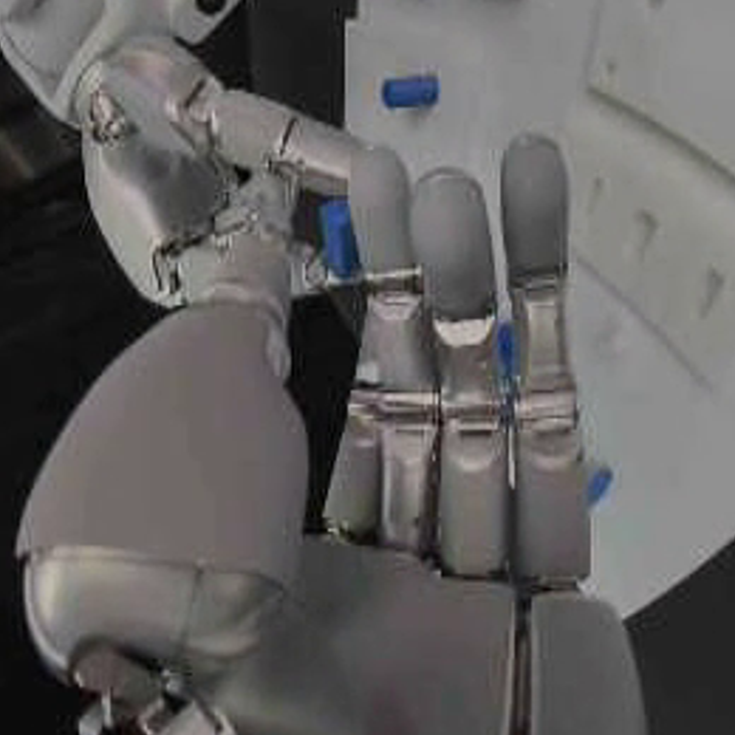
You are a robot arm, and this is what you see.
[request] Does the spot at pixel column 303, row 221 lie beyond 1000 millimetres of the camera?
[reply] No
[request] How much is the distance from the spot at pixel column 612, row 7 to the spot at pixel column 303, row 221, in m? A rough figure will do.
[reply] About 0.45 metres
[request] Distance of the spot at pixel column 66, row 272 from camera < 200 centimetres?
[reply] Yes
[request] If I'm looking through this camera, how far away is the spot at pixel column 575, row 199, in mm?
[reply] About 172 millimetres
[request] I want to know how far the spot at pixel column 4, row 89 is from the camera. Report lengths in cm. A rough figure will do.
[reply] About 64 centimetres
